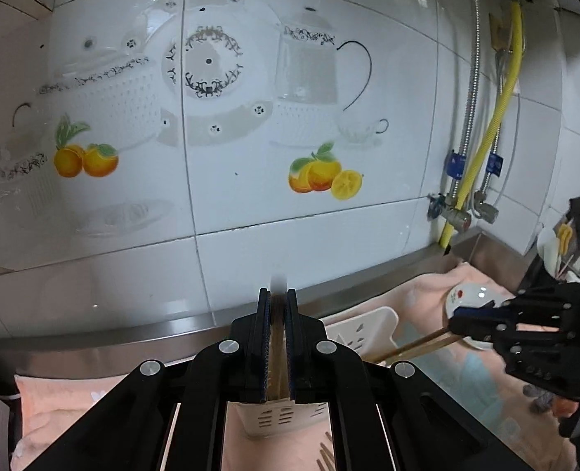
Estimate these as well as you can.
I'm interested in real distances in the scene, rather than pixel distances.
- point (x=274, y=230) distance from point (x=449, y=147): 322 millimeters
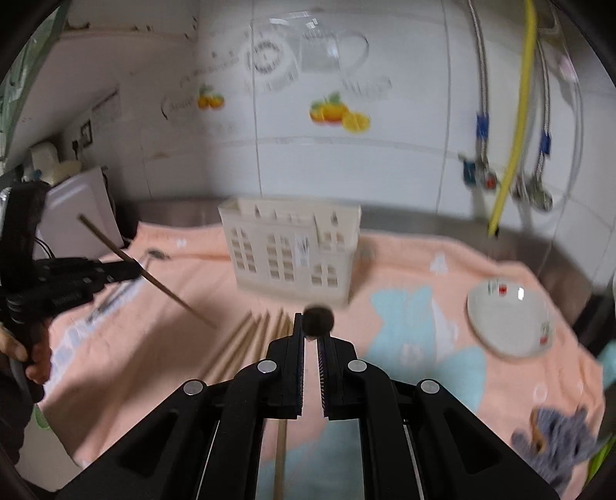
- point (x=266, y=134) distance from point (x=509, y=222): 493 millimeters
